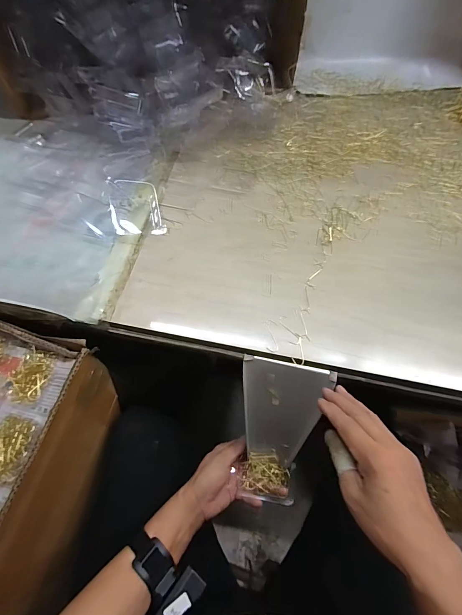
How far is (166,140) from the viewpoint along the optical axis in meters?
0.563

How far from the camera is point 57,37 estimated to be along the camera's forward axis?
1.788ft

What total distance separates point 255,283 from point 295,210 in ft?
0.504

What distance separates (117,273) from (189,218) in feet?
0.465

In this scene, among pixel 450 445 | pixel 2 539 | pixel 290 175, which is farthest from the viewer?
pixel 450 445

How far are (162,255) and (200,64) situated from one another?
0.336 metres

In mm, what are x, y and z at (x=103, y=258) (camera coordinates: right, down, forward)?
(-186, -72, 457)

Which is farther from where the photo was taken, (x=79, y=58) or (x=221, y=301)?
(x=79, y=58)

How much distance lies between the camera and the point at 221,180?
532 mm

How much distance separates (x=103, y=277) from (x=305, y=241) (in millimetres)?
301

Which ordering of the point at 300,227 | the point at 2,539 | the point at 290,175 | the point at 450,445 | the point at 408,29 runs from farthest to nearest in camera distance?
the point at 450,445 > the point at 408,29 > the point at 290,175 > the point at 300,227 > the point at 2,539

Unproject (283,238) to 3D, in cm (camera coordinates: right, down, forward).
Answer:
(7.9, -10.6, 47.4)

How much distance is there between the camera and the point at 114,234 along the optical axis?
18.63 inches

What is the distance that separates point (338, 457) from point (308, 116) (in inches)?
23.90

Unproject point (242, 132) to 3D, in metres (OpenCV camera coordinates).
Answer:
(0.021, -0.333, 0.592)

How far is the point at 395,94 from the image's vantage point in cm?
65.6

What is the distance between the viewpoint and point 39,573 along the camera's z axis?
0.395 m

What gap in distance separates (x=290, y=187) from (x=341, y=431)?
39.3 centimetres

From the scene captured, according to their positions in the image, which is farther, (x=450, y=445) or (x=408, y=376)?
(x=450, y=445)

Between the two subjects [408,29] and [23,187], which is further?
[408,29]

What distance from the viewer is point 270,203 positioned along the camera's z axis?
511mm

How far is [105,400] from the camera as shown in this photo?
18.99 inches

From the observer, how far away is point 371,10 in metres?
0.624
